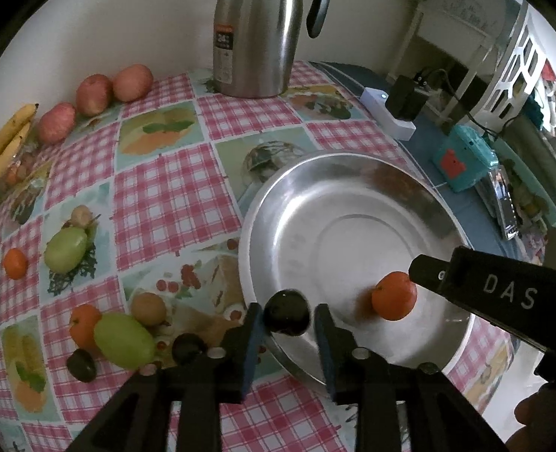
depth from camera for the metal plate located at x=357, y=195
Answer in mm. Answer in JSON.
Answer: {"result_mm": 232}
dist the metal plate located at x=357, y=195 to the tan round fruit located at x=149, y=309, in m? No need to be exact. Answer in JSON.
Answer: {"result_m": 0.22}
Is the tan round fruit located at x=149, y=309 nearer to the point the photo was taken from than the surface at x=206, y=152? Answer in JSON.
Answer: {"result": true}
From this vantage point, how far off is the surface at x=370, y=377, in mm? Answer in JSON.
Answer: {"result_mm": 58}
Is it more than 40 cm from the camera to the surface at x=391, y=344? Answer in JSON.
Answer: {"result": false}
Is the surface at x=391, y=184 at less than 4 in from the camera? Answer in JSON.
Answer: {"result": false}
